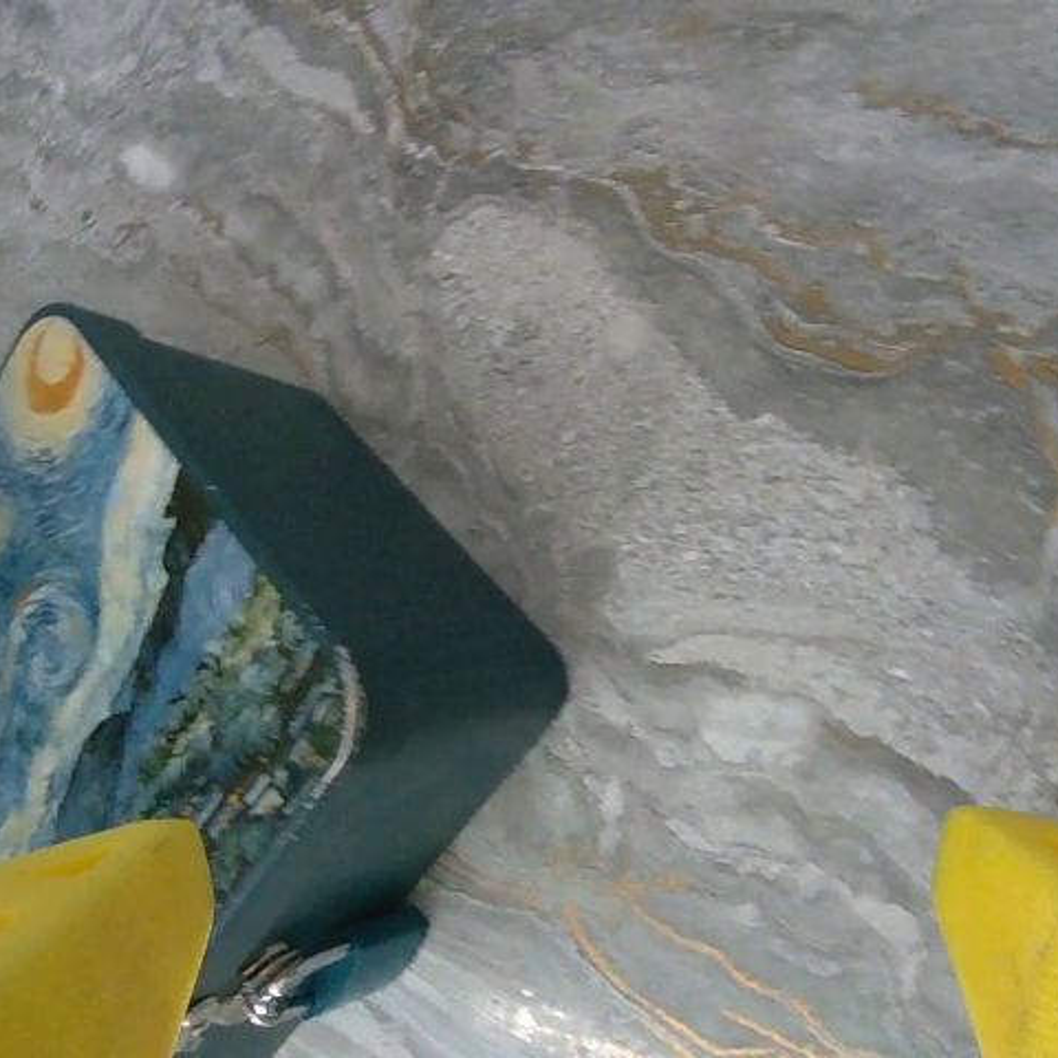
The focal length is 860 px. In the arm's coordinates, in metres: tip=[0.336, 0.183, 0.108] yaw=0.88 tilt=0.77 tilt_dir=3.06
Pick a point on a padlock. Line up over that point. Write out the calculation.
Padlock: at (263, 999)
Spot straight below the gripper: (793, 766)
Gap right in the picture ≈ -0.101 m
Gap up in the picture ≈ -0.046 m
Picture right, in the arm's axes = (cos(yaw), sin(yaw)) = (cos(0.88), sin(0.88)) = (0.637, 0.771)
Picture up, in the arm's axes = (-sin(yaw), cos(yaw)) = (-0.771, 0.637)
Move = gap right * picture right + gap up * picture up = -0.101 * (0.637, 0.771) + (-0.046) * (-0.771, 0.637) = (-0.029, -0.107) m
Target = tip + move = (0.336, 0.183) + (-0.029, -0.107) = (0.307, 0.076) m
Length of the move = sqrt((-0.029)^2 + (-0.107)^2) = 0.111 m
Lined up to begin with (within 0.02 m)? 0.111 >= 0.02, so no
